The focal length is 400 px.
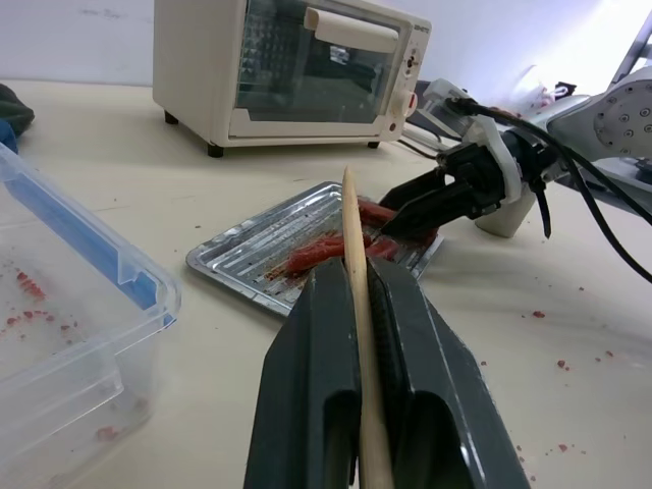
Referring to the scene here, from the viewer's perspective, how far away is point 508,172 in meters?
0.322

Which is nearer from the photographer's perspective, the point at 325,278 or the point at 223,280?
the point at 325,278

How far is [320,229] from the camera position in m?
0.358

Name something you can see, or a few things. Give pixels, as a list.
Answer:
- wooden skewer (355,296)

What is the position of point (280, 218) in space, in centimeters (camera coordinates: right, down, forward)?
(-3.7, -2.6, 35.9)

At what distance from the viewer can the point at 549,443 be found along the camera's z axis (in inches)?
8.60

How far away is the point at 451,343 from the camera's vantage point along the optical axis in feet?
0.222

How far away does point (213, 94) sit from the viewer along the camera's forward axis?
444 millimetres

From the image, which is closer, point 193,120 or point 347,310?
point 347,310

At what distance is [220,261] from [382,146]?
495mm

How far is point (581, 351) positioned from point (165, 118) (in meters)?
0.553

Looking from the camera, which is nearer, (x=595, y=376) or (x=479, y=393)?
(x=479, y=393)

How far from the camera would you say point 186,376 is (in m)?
0.200

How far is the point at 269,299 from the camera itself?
250 millimetres

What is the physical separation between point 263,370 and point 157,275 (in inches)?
4.38

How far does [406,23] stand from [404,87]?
0.087 metres

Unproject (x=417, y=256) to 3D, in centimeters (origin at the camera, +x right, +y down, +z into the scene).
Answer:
(8.3, 0.7, 35.2)

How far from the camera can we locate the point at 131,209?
0.321 m
